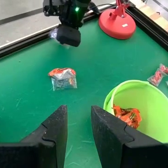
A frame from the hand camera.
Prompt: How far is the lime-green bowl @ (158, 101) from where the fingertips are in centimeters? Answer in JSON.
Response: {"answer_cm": 31}

